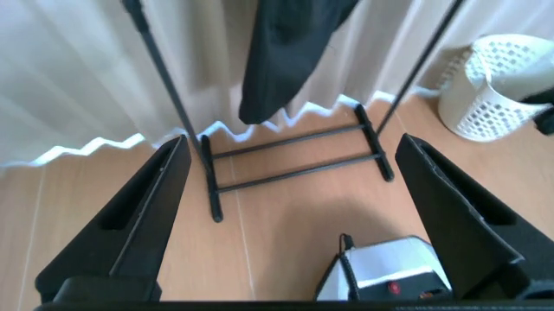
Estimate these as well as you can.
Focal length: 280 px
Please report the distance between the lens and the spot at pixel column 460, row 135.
I'd say 132.4 centimetres.
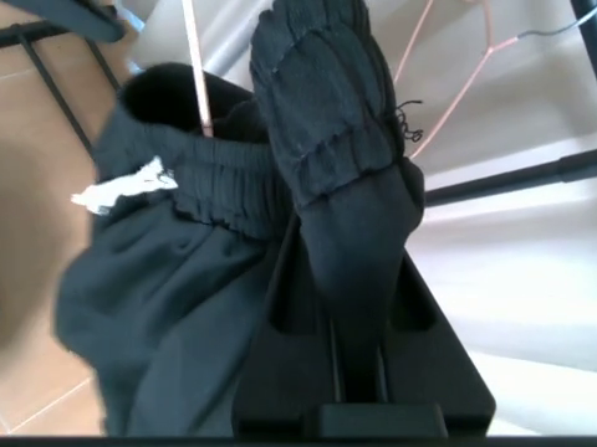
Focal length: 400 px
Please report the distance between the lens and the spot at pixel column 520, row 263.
I'd say 62.6 centimetres.
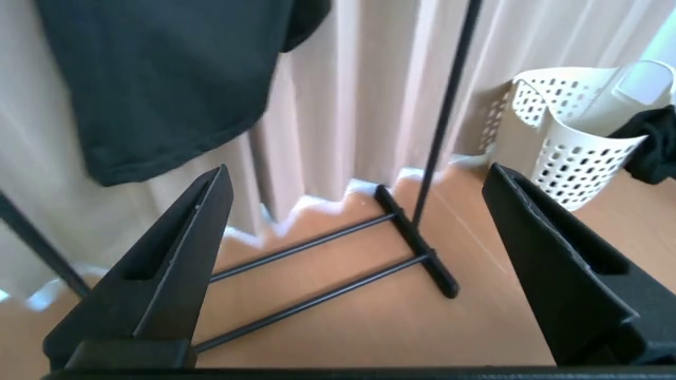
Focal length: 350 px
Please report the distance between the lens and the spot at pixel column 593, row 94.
I'd say 113.8 centimetres.
